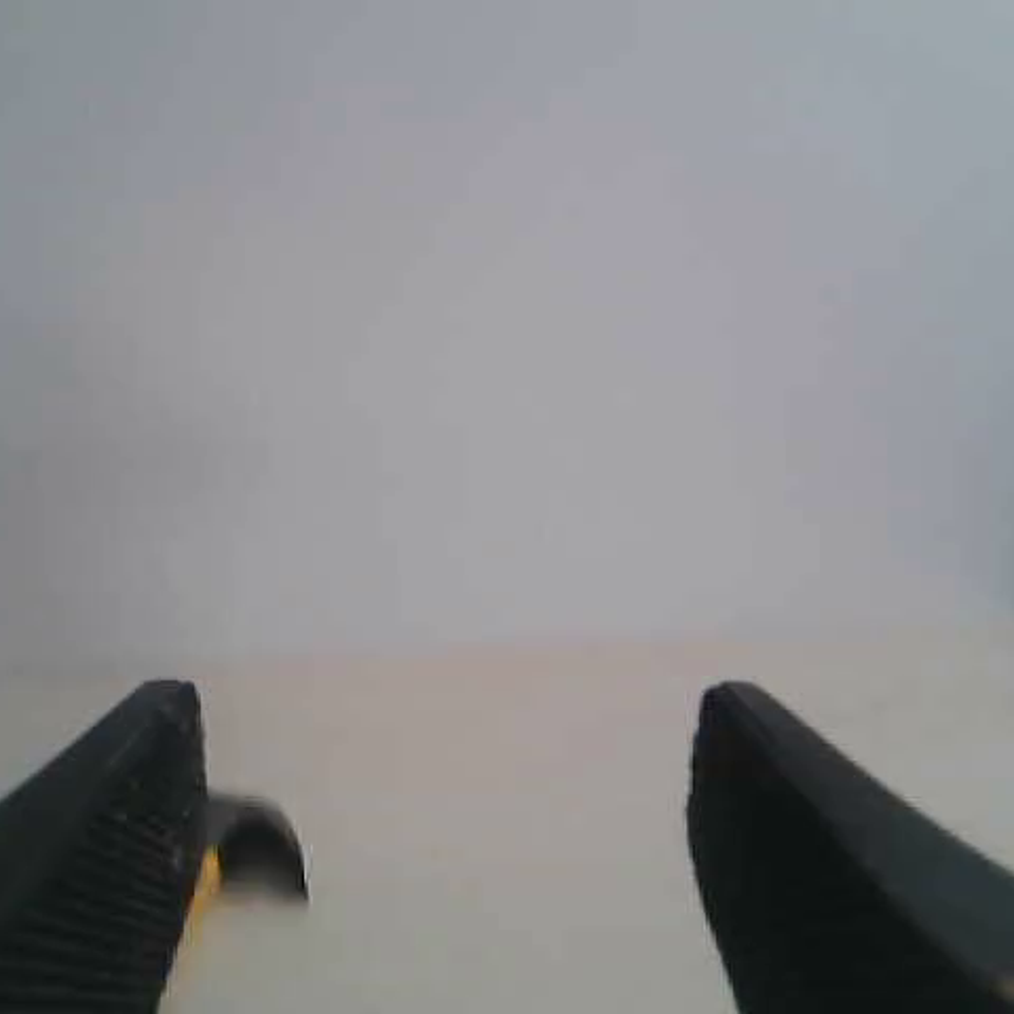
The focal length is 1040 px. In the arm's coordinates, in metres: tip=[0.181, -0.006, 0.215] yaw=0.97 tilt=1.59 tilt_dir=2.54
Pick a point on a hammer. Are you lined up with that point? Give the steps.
Hammer: at (260, 843)
Spot straight below the gripper: below the picture
Gap right in the picture ≈ -0.099 m
Gap up in the picture ≈ 0.313 m
Picture right, in the arm's axes = (cos(yaw), sin(yaw)) = (cos(0.97), sin(0.97)) = (0.565, 0.825)
Picture up, in the arm's axes = (-sin(yaw), cos(yaw)) = (-0.825, 0.565)
Move = gap right × picture right + gap up × picture up = -0.099 × (0.565, 0.825) + 0.313 × (-0.825, 0.565) = (-0.314, 0.095) m
Goal = tip + move = (0.181, -0.006) + (-0.314, 0.095) = (-0.133, 0.089) m
Length of the move = √((-0.314)² + 0.095²) = 0.328 m
Lined up (within 0.02 m)? 0.328 ≥ 0.02, so no
